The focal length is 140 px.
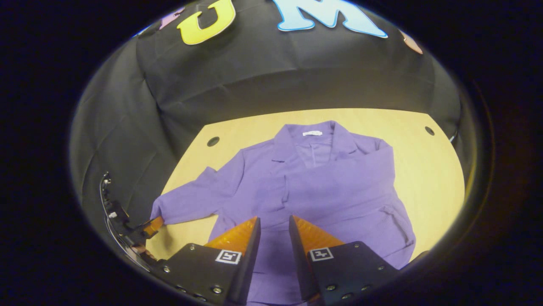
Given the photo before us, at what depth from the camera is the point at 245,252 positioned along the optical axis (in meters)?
0.08

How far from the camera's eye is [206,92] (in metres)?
0.46

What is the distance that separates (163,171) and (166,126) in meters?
0.35

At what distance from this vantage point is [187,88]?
427mm

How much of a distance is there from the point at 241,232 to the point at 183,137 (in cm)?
65.3

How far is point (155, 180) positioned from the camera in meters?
0.72

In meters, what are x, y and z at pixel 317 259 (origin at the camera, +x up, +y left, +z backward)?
(-0.061, -0.029, -0.060)

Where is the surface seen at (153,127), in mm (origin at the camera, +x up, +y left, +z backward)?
(219, 571, -502)

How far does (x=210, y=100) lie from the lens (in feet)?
1.61

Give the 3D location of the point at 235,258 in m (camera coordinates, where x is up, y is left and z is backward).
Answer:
(-0.063, 0.019, -0.065)

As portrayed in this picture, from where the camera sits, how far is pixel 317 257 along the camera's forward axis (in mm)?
62

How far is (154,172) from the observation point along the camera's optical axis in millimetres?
677

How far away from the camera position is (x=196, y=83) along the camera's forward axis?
16.60 inches

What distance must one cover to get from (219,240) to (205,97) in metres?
0.59

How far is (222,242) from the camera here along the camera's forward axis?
0.298 ft
